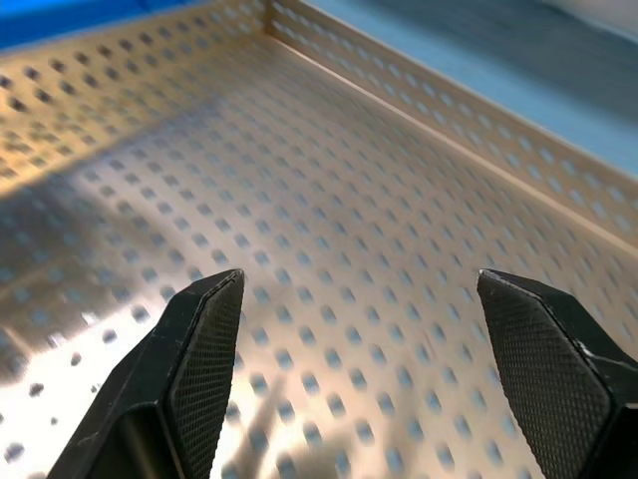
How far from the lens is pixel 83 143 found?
234 millimetres

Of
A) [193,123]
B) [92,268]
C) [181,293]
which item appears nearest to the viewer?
[181,293]

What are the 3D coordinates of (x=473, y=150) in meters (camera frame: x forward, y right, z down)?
(0.280, 0.114, -0.065)

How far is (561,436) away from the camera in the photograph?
6.8cm

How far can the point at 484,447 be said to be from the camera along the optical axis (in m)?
0.163

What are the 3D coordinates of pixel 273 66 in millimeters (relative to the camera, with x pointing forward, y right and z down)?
(318, -33, -142)

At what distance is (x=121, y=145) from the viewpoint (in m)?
0.239

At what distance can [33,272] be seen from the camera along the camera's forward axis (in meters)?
0.180

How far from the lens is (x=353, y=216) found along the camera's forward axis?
9.10 inches

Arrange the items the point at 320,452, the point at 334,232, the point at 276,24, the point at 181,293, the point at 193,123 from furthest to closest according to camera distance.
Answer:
the point at 276,24
the point at 193,123
the point at 334,232
the point at 320,452
the point at 181,293

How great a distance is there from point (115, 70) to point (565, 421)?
0.968ft

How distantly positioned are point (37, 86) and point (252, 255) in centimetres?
16.4

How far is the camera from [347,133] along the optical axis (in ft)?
0.914

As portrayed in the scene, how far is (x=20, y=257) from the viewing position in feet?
0.602

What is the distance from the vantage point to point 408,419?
0.165 metres

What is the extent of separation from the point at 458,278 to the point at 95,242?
7.47 inches

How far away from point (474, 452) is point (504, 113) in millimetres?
205

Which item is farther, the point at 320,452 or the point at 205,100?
the point at 205,100

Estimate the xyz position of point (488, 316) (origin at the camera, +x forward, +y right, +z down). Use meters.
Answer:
(0.096, 0.043, 0.019)

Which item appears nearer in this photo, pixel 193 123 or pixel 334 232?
pixel 334 232

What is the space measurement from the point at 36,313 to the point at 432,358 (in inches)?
7.01

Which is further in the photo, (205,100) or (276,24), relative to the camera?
(276,24)
